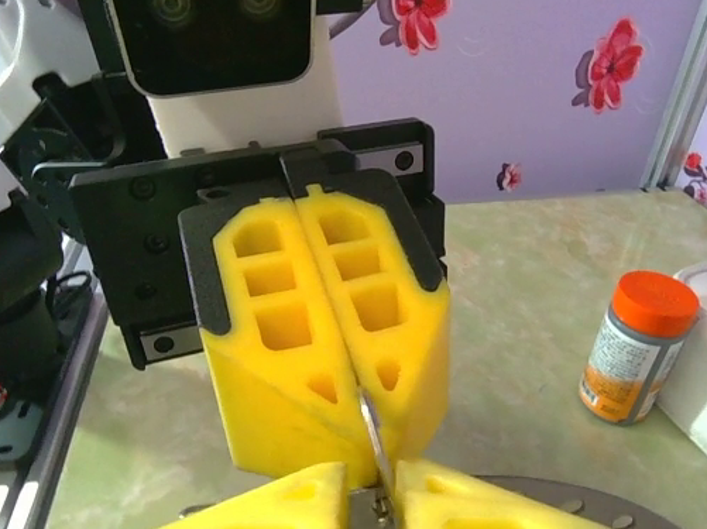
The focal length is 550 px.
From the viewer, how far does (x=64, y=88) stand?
9.25 inches

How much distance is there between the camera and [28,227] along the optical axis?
1.233ft

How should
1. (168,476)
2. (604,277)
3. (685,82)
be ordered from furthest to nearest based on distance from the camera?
(685,82) → (604,277) → (168,476)

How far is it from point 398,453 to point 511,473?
0.319 m

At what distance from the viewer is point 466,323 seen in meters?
0.502

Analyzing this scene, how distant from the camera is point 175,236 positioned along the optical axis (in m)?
0.146

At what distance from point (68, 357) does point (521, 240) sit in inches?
18.49

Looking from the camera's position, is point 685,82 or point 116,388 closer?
point 116,388

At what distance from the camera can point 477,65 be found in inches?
27.05

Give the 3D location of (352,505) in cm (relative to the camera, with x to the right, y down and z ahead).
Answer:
(0.0, 4.3, 9.7)

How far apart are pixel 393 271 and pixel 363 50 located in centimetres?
59.9

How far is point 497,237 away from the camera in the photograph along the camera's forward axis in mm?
625

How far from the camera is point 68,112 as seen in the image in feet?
0.757

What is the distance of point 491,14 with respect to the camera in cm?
65.5

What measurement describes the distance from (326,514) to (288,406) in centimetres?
2.7

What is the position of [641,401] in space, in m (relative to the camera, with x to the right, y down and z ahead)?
(0.208, 0.099, 0.390)

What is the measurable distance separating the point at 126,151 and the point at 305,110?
108 mm

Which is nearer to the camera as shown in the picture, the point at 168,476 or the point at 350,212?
the point at 350,212

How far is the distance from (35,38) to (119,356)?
0.290 metres

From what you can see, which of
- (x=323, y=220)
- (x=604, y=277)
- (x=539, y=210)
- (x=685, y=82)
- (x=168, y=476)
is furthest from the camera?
(x=685, y=82)

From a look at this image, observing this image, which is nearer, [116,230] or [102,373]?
[116,230]

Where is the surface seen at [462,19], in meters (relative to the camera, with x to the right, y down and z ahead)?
(0.129, -0.292, 0.653)

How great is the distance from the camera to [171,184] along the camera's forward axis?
0.139 meters
